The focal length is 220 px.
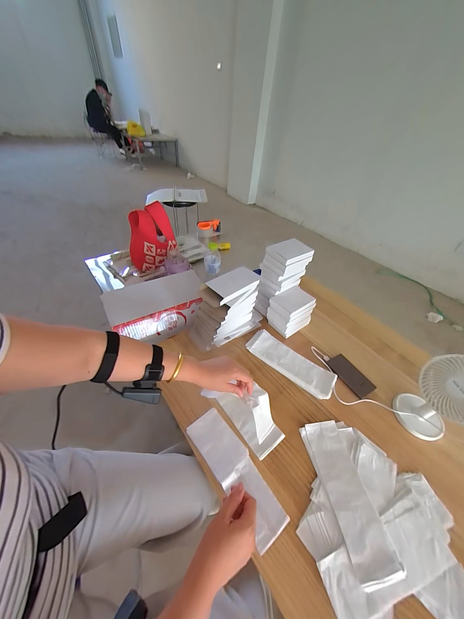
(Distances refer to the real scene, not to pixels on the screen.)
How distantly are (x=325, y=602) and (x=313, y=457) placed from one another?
20.2 cm

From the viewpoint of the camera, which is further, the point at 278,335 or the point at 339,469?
the point at 278,335

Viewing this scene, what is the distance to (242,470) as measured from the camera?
470 mm

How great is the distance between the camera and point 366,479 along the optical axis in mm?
469

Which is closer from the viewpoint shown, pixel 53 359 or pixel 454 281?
pixel 53 359

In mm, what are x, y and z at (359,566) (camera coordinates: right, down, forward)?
(216, 434, 376)

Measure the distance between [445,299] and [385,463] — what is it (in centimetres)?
191.7

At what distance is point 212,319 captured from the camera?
0.62 meters

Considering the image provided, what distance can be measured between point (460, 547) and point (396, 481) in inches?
4.71

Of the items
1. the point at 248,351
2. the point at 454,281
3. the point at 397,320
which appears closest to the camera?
the point at 248,351

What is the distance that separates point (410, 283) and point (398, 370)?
5.532 ft

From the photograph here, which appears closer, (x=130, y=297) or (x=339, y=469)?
(x=339, y=469)

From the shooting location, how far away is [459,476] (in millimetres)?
496

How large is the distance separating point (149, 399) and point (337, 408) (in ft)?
1.53

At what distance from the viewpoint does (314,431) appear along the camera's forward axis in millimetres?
534

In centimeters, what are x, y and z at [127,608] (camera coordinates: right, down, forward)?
(-12.8, 36.9, 27.4)

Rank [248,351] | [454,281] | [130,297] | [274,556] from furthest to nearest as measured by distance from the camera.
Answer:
[454,281] → [130,297] → [248,351] → [274,556]

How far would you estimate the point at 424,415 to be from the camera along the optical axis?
1.836 feet

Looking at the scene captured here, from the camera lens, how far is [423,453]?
20.60 inches

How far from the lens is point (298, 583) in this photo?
0.37 metres

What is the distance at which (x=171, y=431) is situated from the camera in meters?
1.04

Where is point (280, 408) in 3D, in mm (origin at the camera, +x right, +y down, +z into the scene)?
(124, 255, 573)

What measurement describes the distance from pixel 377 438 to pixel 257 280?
498mm
